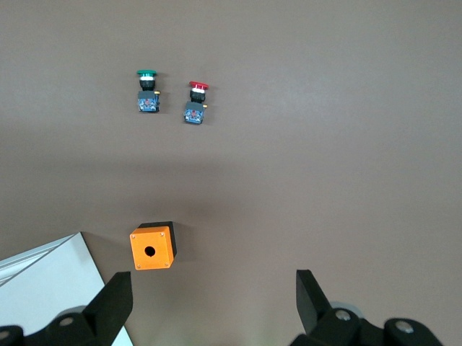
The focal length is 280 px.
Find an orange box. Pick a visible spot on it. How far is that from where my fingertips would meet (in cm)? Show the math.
Where the fingertips would meet: pixel (214, 275), depth ≈ 16.4 cm
Orange box: pixel (153, 239), depth ≈ 55.4 cm
Forward = object depth - fingertip depth = 55.4 - 16.4 = 39.0 cm
Right of the fingertips ≈ -14.7 cm
Down from the fingertips ≈ 7.1 cm
Straight-line distance = √(forward² + right² + down²) = √(39.0² + (-14.7)² + 7.1²) = 42.3 cm
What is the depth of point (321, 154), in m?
0.57
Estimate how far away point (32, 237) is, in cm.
63.2
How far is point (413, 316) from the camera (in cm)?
62.8
